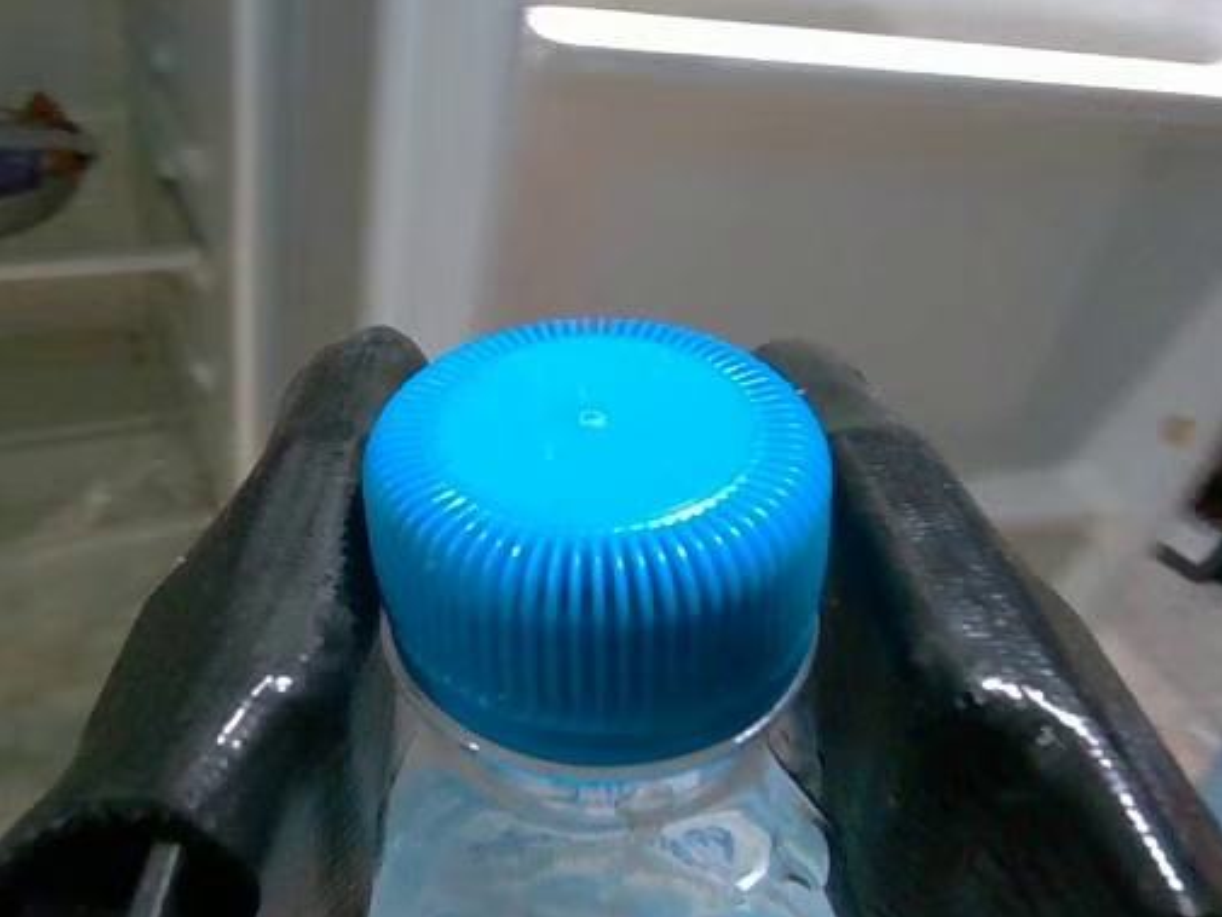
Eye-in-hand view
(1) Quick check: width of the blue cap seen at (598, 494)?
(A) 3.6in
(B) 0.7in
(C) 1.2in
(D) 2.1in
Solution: (C) 1.2in
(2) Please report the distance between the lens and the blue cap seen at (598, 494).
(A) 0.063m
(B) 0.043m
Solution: (A) 0.063m
